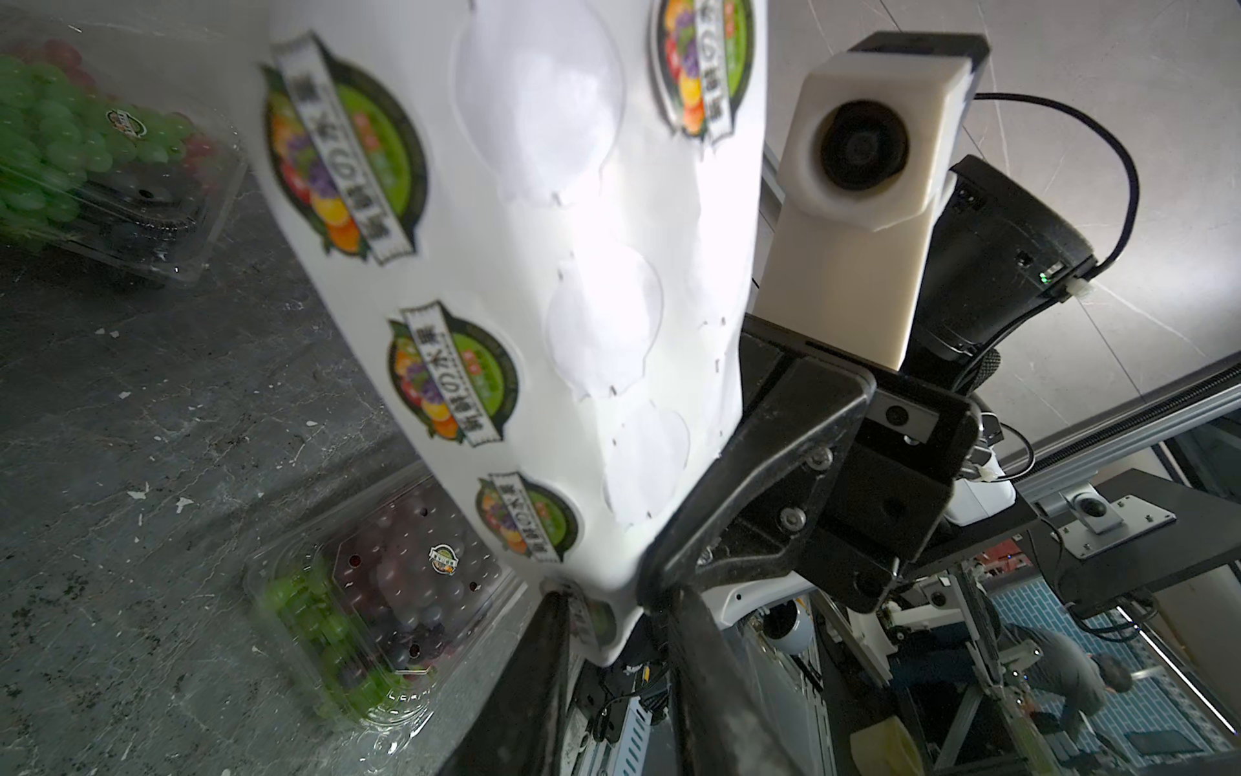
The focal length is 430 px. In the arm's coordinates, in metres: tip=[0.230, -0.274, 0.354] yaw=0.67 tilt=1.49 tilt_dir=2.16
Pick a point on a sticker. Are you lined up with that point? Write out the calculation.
Sticker: pixel (342, 138)
Where the gripper would land if lowered straight down: (620, 616)
Offset right in the image: about -0.082 m
Offset up in the image: about -0.004 m
Image right, in the arm's axes = (cos(yaw), sin(yaw)) = (cos(0.67), sin(0.67)) = (0.784, 0.621)
Image up, in the arm's axes = (-sin(yaw), cos(yaw)) = (-0.621, 0.784)
Move = offset right * image right + offset up * image up = -0.082 * (0.784, 0.621) + (-0.004) * (-0.621, 0.784) = (-0.062, -0.054) m
New position = tip + move = (0.230, -0.274) + (-0.062, -0.054) = (0.168, -0.328) m
Length of the move = sqrt((-0.062)^2 + (-0.054)^2) = 0.082 m
Lined up (within 0.02 m)? 0.082 >= 0.02, so no
